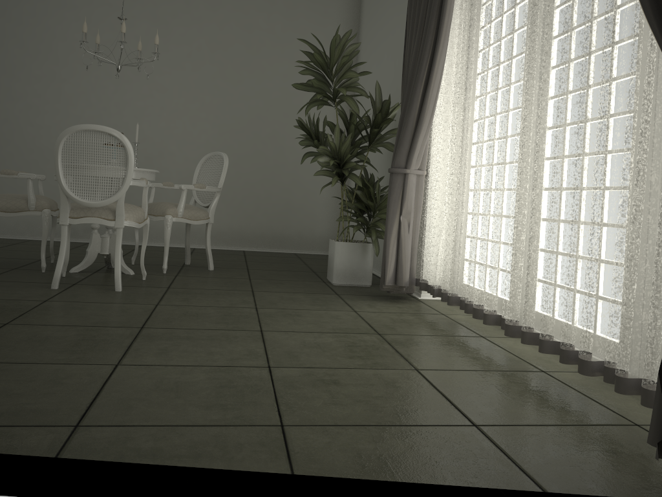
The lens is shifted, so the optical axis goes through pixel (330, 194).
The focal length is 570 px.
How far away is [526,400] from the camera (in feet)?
6.87

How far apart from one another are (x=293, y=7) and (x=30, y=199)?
13.5ft

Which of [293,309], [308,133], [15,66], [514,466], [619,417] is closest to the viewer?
[514,466]

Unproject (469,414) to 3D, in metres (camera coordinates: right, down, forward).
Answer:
(0.47, 0.74, 1.92)

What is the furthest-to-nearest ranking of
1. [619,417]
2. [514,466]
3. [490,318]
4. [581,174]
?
[490,318], [581,174], [619,417], [514,466]

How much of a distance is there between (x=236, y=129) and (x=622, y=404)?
5.59 m

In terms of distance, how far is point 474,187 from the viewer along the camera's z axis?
3233mm

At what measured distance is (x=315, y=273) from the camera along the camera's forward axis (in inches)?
208

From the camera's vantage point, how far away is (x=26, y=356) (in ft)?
7.30

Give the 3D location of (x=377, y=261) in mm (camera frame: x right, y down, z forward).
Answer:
(453, 652, 5589)

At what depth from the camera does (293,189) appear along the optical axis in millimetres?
7110

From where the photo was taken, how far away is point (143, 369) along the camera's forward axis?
7.10ft

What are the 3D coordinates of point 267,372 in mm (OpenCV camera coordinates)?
(-248, 693, 2225)

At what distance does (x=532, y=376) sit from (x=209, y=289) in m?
2.35

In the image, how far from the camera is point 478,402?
2046 millimetres

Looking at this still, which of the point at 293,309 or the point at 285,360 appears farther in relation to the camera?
the point at 293,309

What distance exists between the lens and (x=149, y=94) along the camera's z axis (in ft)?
22.3

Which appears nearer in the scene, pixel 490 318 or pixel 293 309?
pixel 490 318

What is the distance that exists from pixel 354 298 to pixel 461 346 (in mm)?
1294

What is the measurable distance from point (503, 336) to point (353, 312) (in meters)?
0.90

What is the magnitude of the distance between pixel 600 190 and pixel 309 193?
17.0 feet

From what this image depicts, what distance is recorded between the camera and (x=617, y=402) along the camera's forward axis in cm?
215
